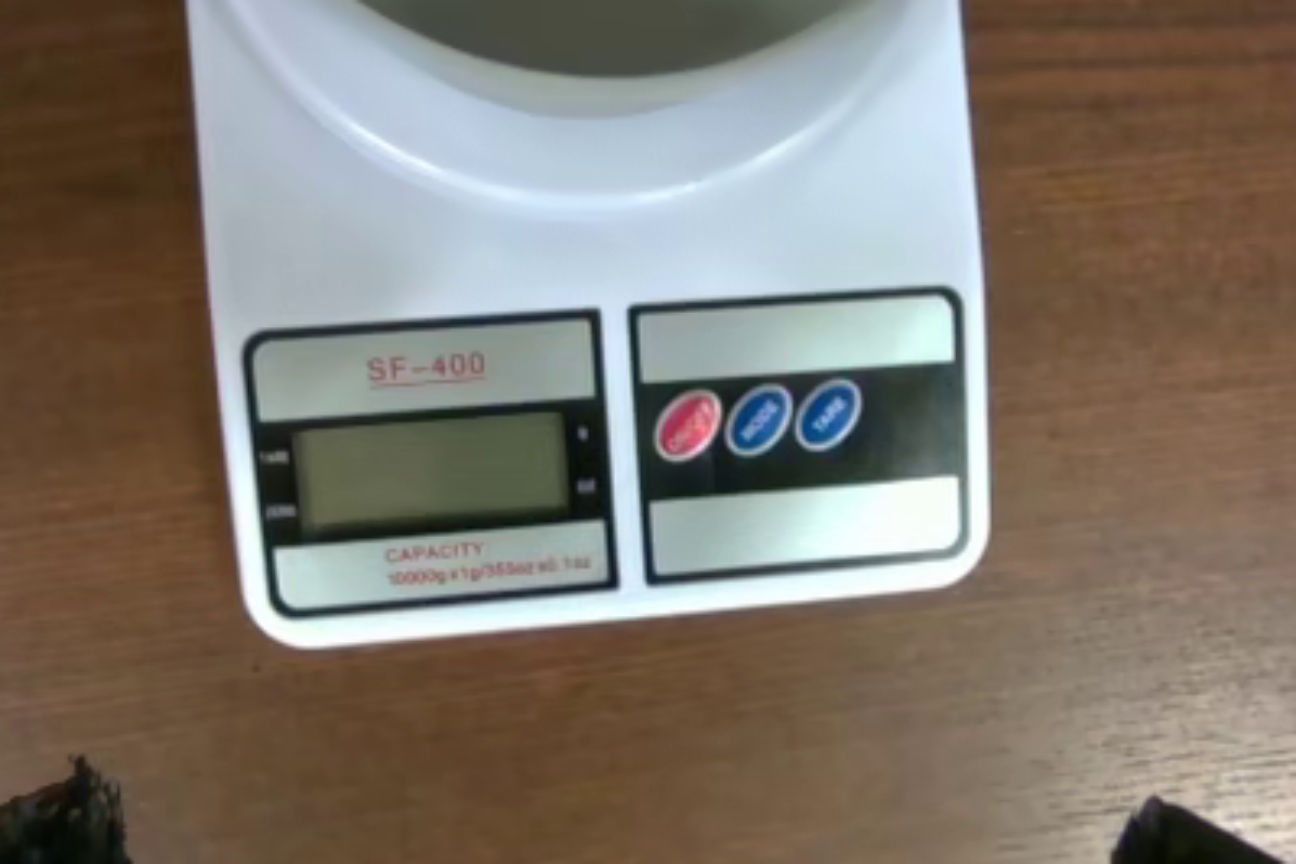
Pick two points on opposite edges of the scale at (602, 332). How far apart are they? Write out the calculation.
Real size ~ 15.2 cm
Edge pixels: (208, 274), (975, 215)
Size in pixels = sqrt((975 - 208)**2 + (274 - 215)**2) = 769 px
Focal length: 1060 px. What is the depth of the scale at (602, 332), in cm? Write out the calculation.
Depth = focal length * real size / size in pixels = 1060 * 15.2 / 769 = 21.0 cm
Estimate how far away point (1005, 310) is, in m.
0.239
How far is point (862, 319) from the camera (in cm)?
21.4
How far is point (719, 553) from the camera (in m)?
0.215
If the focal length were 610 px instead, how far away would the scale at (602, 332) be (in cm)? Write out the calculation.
Depth = focal length * real size / size in pixels = 610 * 15.2 / 769 = 12.1 cm
